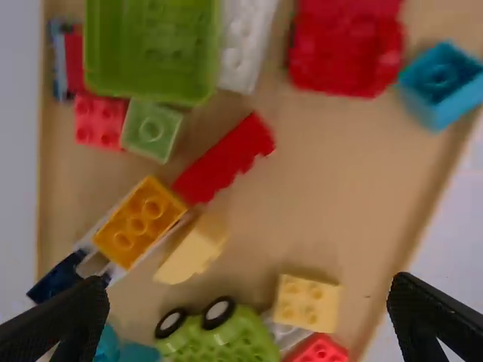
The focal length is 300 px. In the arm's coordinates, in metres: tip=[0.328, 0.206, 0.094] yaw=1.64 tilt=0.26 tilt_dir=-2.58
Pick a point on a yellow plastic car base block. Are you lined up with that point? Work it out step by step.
Yellow plastic car base block: at (152, 209)
Where the gripper would land: (269, 194)
Gap right in the picture ≈ -0.073 m
Gap up in the picture ≈ -0.003 m
Picture right, in the arm's axes = (cos(yaw), sin(yaw)) = (cos(1.64), sin(1.64)) = (-0.069, 0.998)
Picture up, in the arm's axes = (-sin(yaw), cos(yaw)) = (-0.998, -0.069)
Move = gap right × picture right + gap up × picture up = -0.073 × (-0.069, 0.998) + (-0.003) × (-0.998, -0.069) = (0.008, -0.073) m
New position = tip + move = (0.328, 0.206) + (0.008, -0.073) = (0.336, 0.133) m
Length of the move = √(0.008² + (-0.073)²) = 0.073 m
Lined up (within 0.02 m)? 0.073 ≥ 0.02, so no
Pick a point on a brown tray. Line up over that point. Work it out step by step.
Brown tray: at (337, 207)
Where the gripper would land: (269, 194)
Gap right in the picture ≈ 0.049 m
Gap up in the picture ≈ -0.008 m
Picture right, in the arm's axes = (cos(yaw), sin(yaw)) = (cos(1.64), sin(1.64)) = (-0.069, 0.998)
Picture up, in the arm's axes = (-sin(yaw), cos(yaw)) = (-0.998, -0.069)
Move = gap right × picture right + gap up × picture up = 0.049 × (-0.069, 0.998) + (-0.008) × (-0.998, -0.069) = (0.005, 0.049) m
New position = tip + move = (0.328, 0.206) + (0.005, 0.049) = (0.333, 0.255) m
Length of the move = √(0.005² + 0.049²) = 0.049 m
Lined up to begin with (within 0.02 m)? 0.049 ≥ 0.02, so no
